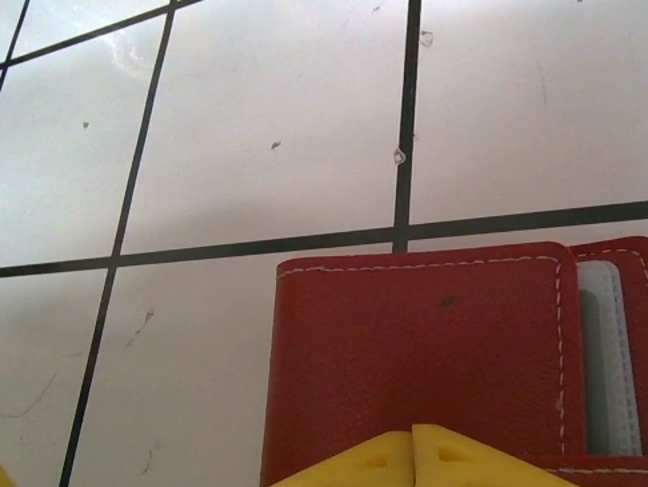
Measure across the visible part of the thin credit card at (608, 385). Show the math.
True size: about 3.5 cm
Endpoints: (596, 261), (615, 454)
Apparent size = sqrt((615 - 596)^2 + (454 - 261)^2) = 194 px
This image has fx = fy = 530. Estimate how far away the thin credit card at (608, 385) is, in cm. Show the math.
Distance = focal length * true size / apparent size = 530 * 3.5 / 194 = 9.6 cm
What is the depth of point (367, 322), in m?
0.10
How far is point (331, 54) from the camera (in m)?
0.17
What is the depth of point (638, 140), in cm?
11.6
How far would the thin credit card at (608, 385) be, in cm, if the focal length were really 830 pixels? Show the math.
Distance = focal length * true size / apparent size = 830 * 3.5 / 194 = 15.0 cm
